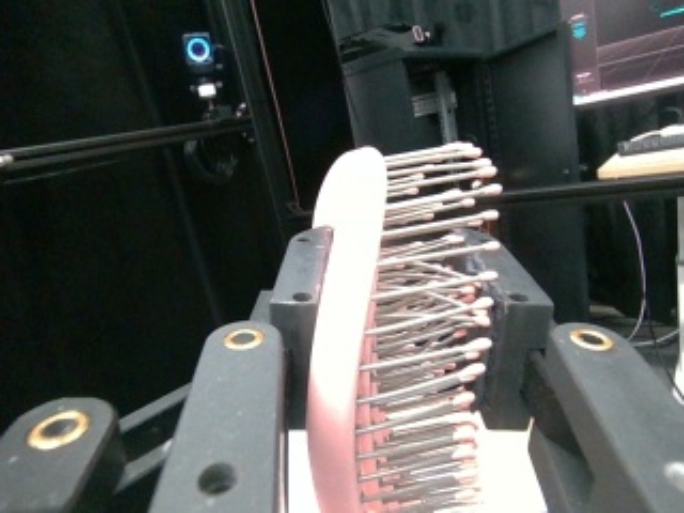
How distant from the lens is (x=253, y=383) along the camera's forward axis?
64 millimetres

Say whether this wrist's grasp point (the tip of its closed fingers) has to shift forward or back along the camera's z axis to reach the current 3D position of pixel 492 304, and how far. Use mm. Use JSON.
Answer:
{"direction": "back", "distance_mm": 27}

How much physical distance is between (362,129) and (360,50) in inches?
10.06

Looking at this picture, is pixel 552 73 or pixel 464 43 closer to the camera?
pixel 552 73

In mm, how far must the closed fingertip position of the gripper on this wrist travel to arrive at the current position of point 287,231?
1305

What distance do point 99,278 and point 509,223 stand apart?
4.602 ft

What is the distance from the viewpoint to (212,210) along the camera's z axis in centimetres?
133.9

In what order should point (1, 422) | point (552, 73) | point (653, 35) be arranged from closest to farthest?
point (1, 422) → point (653, 35) → point (552, 73)

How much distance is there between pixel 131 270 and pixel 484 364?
3.919ft

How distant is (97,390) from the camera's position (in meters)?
1.079

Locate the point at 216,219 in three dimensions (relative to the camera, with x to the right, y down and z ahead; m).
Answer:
(-0.361, -0.109, 1.352)

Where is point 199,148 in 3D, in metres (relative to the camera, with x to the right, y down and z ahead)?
(-0.393, -0.300, 1.295)

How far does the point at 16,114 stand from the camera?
969 millimetres

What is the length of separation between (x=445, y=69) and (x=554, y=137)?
55.4 cm

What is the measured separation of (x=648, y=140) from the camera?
115.6cm

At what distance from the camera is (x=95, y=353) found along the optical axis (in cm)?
107.4

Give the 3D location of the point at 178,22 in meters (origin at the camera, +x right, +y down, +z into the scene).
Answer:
(-0.441, -0.633, 1.259)

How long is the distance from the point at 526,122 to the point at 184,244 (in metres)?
1.131

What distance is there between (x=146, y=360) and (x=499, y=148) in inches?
53.83

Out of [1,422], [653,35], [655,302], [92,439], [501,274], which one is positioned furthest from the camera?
[655,302]

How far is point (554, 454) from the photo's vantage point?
7.3cm

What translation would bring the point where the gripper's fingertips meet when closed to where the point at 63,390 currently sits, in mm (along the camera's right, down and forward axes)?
(-619, 283, 906)

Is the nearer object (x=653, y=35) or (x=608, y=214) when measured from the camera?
(x=653, y=35)

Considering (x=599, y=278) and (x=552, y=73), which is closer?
(x=552, y=73)

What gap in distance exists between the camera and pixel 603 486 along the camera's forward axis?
0.055 meters

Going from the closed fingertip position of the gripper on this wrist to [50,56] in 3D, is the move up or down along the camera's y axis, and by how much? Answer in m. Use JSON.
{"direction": "up", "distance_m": 0.447}

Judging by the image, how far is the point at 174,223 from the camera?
1248 mm
